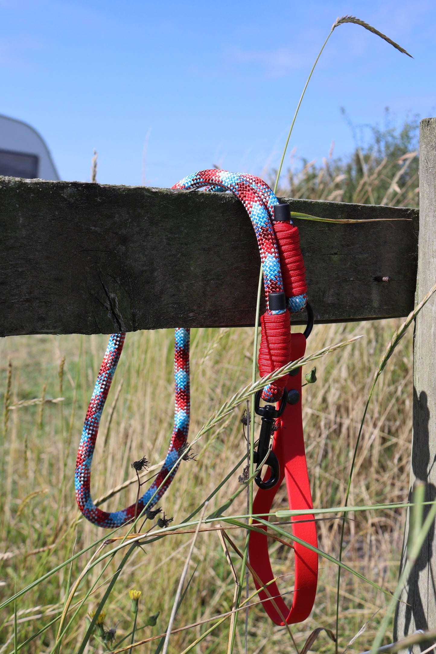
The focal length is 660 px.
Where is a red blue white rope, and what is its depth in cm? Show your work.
Pixel: (179, 438)
Edges: (93, 522), (268, 187)
Size in pixels = sqrt((268 - 93)^2 + (522 - 187)^2) = 378 px
Actual size ≈ 30.8 cm
Depth = focal length * actual size / size in pixels = 660 * 30.8 / 378 = 53.8 cm
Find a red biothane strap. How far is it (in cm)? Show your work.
Pixel: (297, 500)
Edges: (284, 624), (295, 333)
Size in pixels = sqrt((295 - 284)^2 + (624 - 333)^2) = 291 px
Actual size ≈ 22.6 cm
Depth = focal length * actual size / size in pixels = 660 * 22.6 / 291 = 51.3 cm
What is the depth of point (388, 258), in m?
0.60
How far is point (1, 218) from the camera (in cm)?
44.1
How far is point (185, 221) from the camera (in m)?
0.50
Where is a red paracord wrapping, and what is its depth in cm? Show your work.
Pixel: (274, 347)
Edges: (274, 398), (276, 314)
Size in pixels = sqrt((276 - 274)^2 + (398 - 314)^2) = 84 px
Actual size ≈ 6.3 cm
Depth = focal length * actual size / size in pixels = 660 * 6.3 / 84 = 49.5 cm
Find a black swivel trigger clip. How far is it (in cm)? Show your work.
Pixel: (265, 439)
Edges: (261, 390), (266, 489)
Size in pixels = sqrt((266 - 261)^2 + (489 - 390)^2) = 99 px
Actual size ≈ 7.5 cm
Depth = focal length * actual size / size in pixels = 660 * 7.5 / 99 = 50.0 cm
